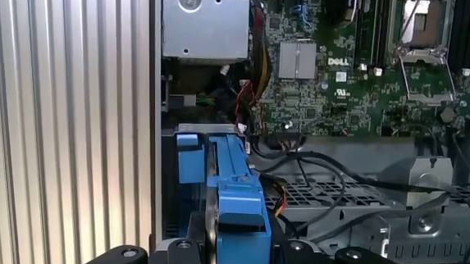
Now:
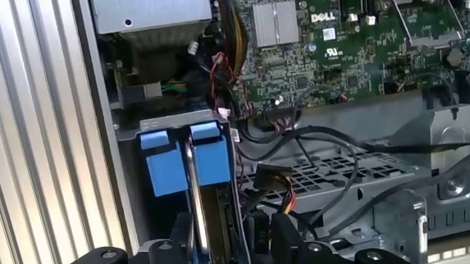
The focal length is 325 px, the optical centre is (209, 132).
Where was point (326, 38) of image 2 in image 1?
[337, 79]
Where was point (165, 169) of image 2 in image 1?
[190, 164]
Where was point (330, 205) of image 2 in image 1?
[315, 219]
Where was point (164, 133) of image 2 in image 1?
[195, 136]
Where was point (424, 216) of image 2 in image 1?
[386, 240]
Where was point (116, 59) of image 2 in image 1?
[168, 73]
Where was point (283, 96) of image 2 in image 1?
[293, 122]
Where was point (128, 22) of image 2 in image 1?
[186, 51]
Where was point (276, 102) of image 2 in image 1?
[286, 126]
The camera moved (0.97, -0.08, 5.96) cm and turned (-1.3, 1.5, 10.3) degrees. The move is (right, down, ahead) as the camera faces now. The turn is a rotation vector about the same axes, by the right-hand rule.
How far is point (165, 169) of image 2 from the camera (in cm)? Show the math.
Same point in image 1: (190, 164)
Lens distortion: small
Corrected for the turn = (190, 164) rotated by (1.3, -1.5, -10.3) degrees = (187, 160)
Shift in x = 187 − 165 = 22 px
Pixels from centre = 187 − 209 = -22 px
Depth = (focal length × move right − pixels from centre × move ahead) ÷ shift = (325 × 0.97 − (-22) × 5.96) ÷ 22 = (315.25 − (-131.12)) ÷ 22 = 446.37 ÷ 22 = 20.3 cm
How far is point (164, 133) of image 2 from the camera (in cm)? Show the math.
Same point in image 1: (195, 136)
Lens distortion: small
Corrected for the turn = (195, 136) rotated by (1.3, -1.5, -10.3) degrees = (187, 132)
Shift in x = 187 − 164 = 23 px
Pixels from centre = 187 − 209 = -22 px
Depth = (focal length × move right − pixels from centre × move ahead) ÷ shift = (325 × 0.97 − (-22) × 5.96) ÷ 23 = (315.25 − (-131.12)) ÷ 23 = 446.37 ÷ 23 = 19.4 cm
